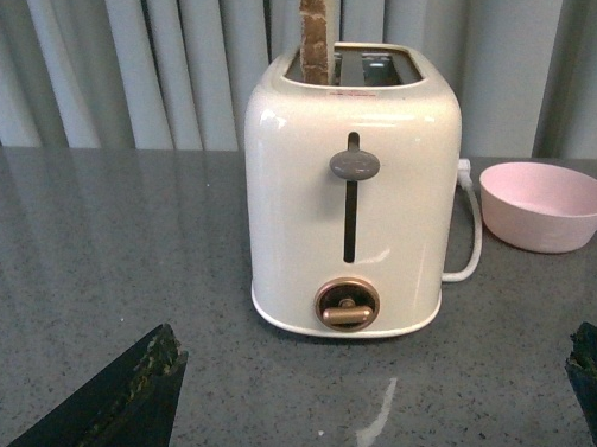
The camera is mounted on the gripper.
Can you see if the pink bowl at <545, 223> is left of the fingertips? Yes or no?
No
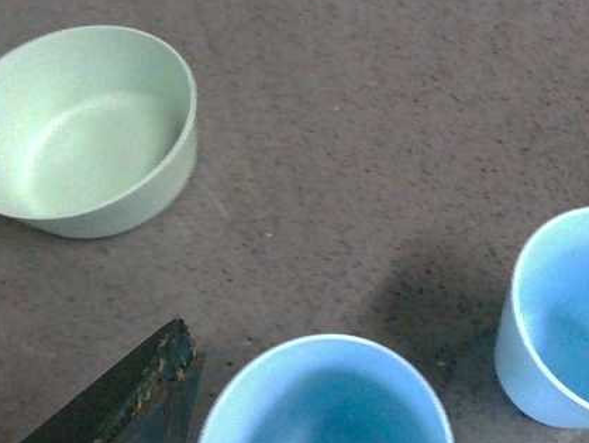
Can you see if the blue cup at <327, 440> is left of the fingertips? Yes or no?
Yes
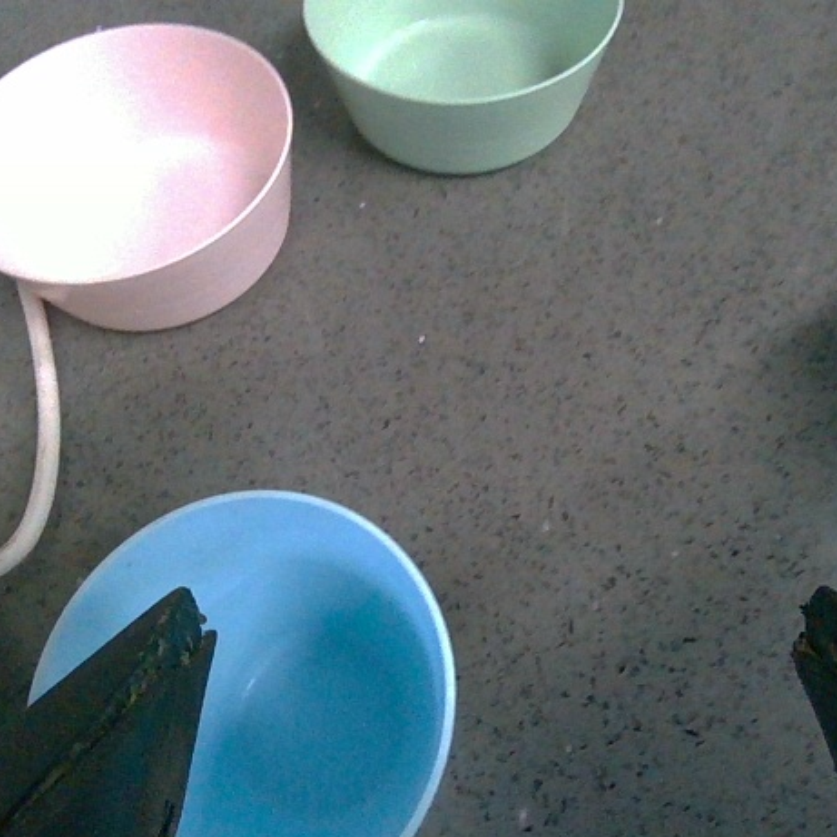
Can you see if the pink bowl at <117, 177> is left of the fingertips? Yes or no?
Yes
